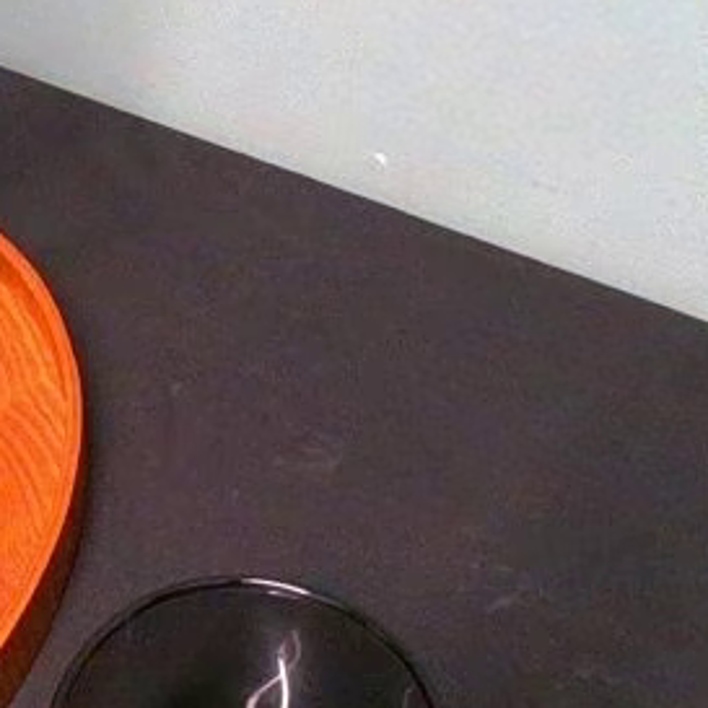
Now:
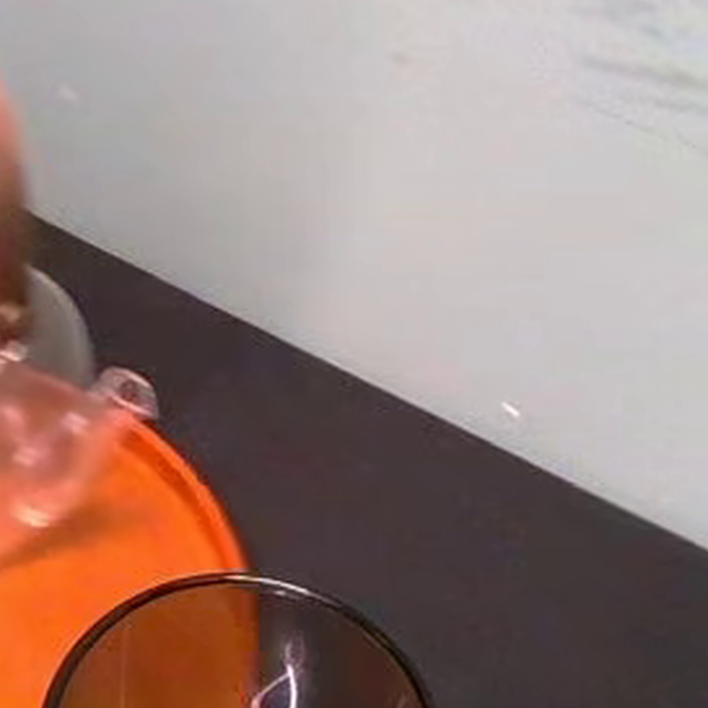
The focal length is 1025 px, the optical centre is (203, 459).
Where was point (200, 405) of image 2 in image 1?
[33, 189]
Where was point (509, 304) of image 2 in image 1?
[362, 35]
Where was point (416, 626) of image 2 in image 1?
[274, 391]
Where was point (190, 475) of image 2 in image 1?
[12, 254]
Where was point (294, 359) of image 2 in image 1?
[139, 133]
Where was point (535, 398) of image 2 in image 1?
[400, 143]
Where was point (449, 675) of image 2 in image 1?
[312, 438]
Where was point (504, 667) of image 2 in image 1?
[372, 424]
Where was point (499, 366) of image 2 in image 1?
[358, 112]
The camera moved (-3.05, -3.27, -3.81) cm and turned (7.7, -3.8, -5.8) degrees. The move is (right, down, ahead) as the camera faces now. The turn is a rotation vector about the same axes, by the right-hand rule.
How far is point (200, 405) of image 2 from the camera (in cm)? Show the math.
In image 1: (33, 189)
Lens distortion: small
Without the rotation = (33, 189) rotated by (-7.7, 3.8, 5.8) degrees = (126, 322)
Shift in y = 322 - 405 = -83 px
Pixels from centre = 322 - 459 = -137 px
Depth = (focal length * move down - pixels from centre * move ahead) / shift = (1025 * (-3.27) - (-137) * (-3.81)) / (-83) = (-3351.75 - 521.97) / (-83) = -3873.72 / (-83) = 46.7 cm
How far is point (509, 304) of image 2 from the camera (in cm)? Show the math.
In image 1: (362, 35)
Lens distortion: small
Without the rotation = (362, 35) rotated by (-7.7, 3.8, 5.8) degrees = (458, 205)
Shift in y = 205 - 304 = -99 px
Pixels from centre = 205 - 459 = -254 px
Depth = (focal length * move down - pixels from centre * move ahead) / shift = (1025 * (-3.27) - (-254) * (-3.81)) / (-99) = (-3351.75 - 967.74) / (-99) = -4319.49 / (-99) = 43.6 cm
